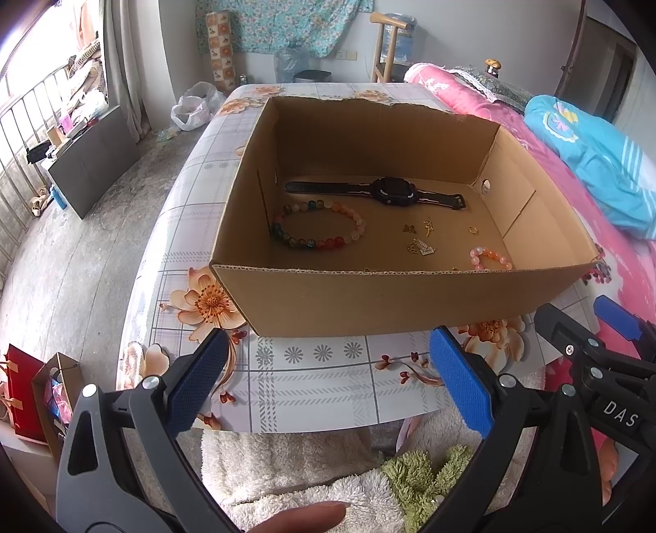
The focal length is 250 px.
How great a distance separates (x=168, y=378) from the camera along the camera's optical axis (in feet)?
0.212

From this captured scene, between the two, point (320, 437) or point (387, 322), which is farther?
point (320, 437)

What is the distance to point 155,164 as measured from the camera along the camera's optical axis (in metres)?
1.103

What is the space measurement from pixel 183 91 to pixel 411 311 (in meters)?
1.978

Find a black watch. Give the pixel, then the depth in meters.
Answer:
(381, 190), 0.287 meters

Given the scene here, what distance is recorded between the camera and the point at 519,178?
0.232m

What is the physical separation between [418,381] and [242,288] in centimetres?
16.0

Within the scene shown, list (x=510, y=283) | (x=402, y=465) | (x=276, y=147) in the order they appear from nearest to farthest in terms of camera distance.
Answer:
(x=510, y=283) < (x=402, y=465) < (x=276, y=147)

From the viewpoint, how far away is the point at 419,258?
253 millimetres

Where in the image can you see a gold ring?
(474,230)

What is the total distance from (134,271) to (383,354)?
3.159 ft

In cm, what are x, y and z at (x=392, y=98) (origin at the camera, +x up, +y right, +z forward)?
(42.4, 16.4, 54.2)

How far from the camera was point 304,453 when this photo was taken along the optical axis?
0.186 meters

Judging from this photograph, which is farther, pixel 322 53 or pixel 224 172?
pixel 322 53

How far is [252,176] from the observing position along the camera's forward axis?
0.578 feet

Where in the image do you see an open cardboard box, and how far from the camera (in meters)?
[369, 299], 0.141 meters

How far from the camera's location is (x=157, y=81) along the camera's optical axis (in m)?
1.048

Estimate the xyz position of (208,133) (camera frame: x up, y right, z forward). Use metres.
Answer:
(0.242, -0.231, 0.395)

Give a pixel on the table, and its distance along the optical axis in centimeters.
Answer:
[312,390], 18.1 centimeters

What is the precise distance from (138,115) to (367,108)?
1850mm

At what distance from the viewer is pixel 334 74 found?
1686 mm

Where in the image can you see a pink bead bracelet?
(485,251)

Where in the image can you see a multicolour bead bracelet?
(320, 223)
